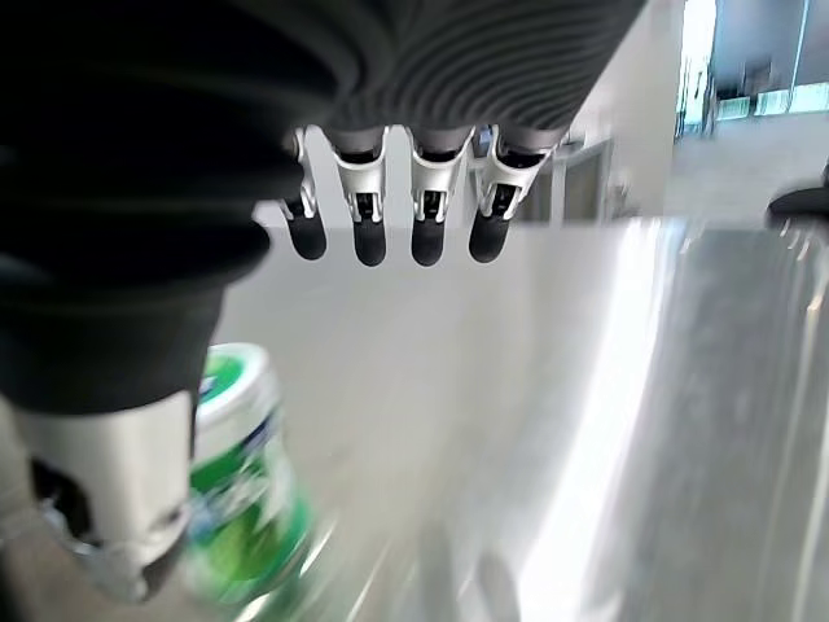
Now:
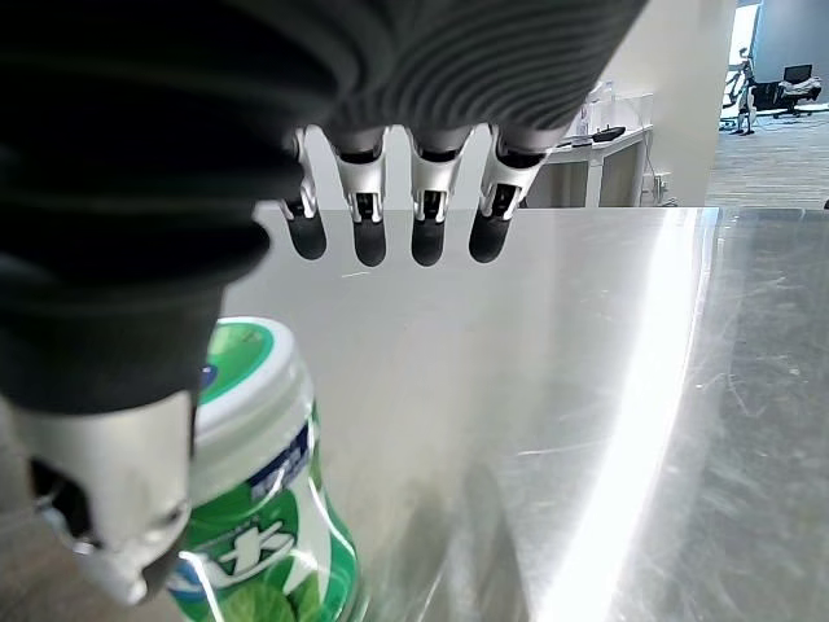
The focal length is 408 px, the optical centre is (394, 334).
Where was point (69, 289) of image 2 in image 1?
on the gripper
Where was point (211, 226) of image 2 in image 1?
on the gripper
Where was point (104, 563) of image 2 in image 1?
on the gripper
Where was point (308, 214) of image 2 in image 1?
on the gripper
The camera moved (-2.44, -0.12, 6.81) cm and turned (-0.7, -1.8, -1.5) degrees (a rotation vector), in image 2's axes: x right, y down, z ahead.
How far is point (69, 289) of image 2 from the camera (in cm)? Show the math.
Same point in image 1: it moves with the camera, so can't triangulate
Depth ≈ 4.6 cm
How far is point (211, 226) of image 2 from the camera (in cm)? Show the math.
Same point in image 1: it moves with the camera, so can't triangulate
Depth ≈ 5.4 cm
